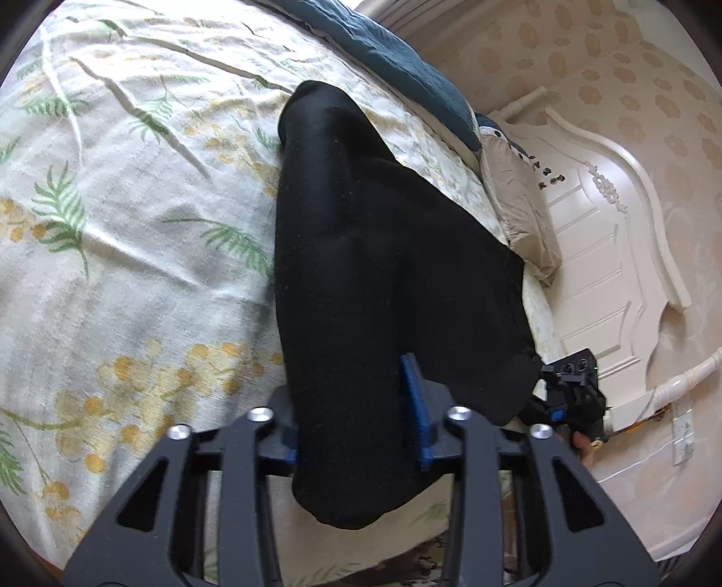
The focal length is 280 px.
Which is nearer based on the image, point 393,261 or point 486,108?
point 393,261

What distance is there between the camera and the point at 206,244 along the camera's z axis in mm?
107

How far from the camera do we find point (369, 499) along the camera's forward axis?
7.2cm

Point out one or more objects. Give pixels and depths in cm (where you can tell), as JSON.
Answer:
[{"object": "floral bedsheet", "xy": [136, 253], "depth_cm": 8.2}, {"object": "dark blue blanket", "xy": [397, 54], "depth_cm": 53.4}, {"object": "white headboard", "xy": [605, 253]}, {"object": "beige pillow", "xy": [524, 226], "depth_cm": 62.6}]

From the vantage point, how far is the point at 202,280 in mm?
101

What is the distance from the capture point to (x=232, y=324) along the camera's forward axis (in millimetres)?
103

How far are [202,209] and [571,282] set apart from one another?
1010mm

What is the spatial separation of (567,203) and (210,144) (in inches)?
44.90

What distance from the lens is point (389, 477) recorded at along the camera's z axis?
7.7cm

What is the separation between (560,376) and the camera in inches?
9.36

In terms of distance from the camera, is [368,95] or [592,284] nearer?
[368,95]

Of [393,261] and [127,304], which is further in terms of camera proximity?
[393,261]

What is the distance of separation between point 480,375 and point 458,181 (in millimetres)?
527

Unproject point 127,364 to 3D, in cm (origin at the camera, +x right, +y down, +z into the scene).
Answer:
(-8.1, 2.5, 6.8)

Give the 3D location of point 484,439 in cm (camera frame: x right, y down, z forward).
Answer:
(3.5, 4.2, 6.4)

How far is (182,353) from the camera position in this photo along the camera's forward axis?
0.09 metres

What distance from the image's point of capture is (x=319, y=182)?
0.359 feet

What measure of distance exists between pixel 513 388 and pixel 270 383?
0.18 metres
